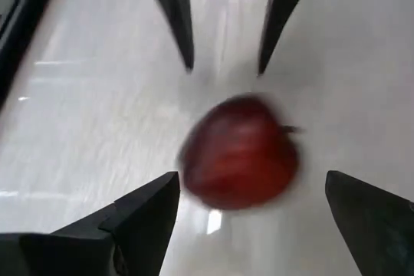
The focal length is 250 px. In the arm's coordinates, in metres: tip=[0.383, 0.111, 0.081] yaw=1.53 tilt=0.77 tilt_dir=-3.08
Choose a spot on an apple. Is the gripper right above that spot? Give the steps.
Apple: at (241, 162)
Spot straight below the gripper: (255, 210)
Gap right in the image ≈ -0.006 m
Gap up in the image ≈ 0.018 m
Image right, in the arm's axes = (cos(yaw), sin(yaw)) = (cos(1.53), sin(1.53)) = (0.041, 0.999)
Image up, in the arm's axes = (-sin(yaw), cos(yaw)) = (-0.999, 0.041)
Move = gap right * image right + gap up * image up = -0.006 * (0.041, 0.999) + 0.018 * (-0.999, 0.041) = (-0.018, -0.005) m
New position = tip + move = (0.383, 0.111) + (-0.018, -0.005) = (0.365, 0.106) m
Length of the move = sqrt((-0.018)^2 + (-0.005)^2) = 0.019 m
Lined up (within 0.02 m)? 0.019 < 0.02, so yes
